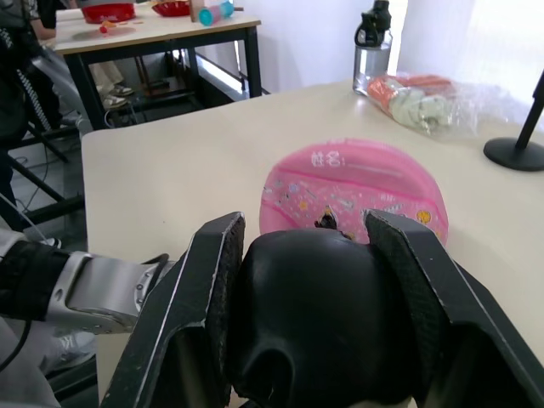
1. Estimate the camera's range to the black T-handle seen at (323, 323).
Approx. 2.5 in
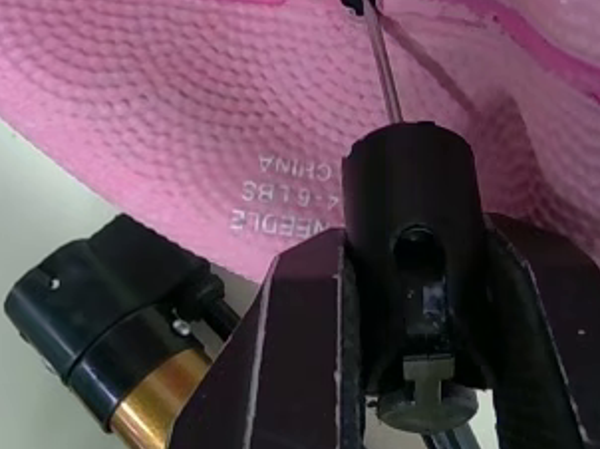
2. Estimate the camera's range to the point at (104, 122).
Approx. 5.0 in
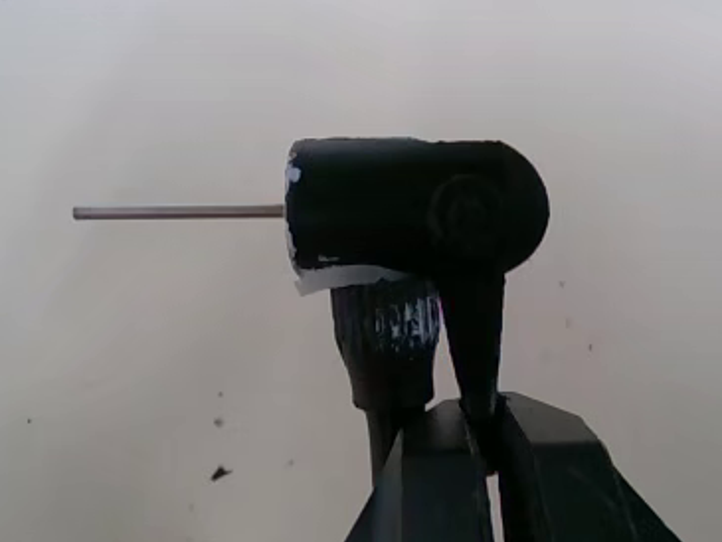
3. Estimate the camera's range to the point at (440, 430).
Approx. 3.5 in
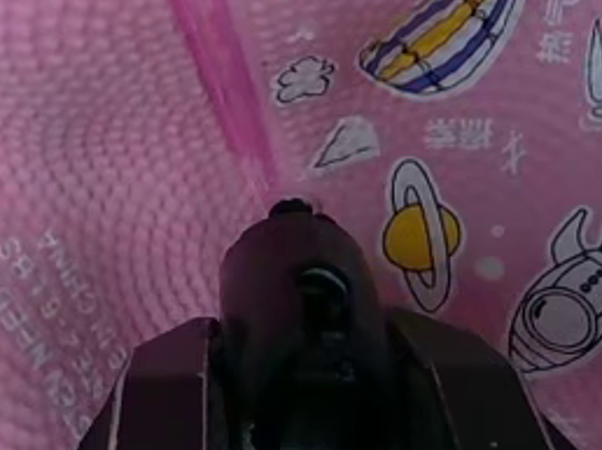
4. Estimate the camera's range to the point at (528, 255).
Approx. 4.1 in
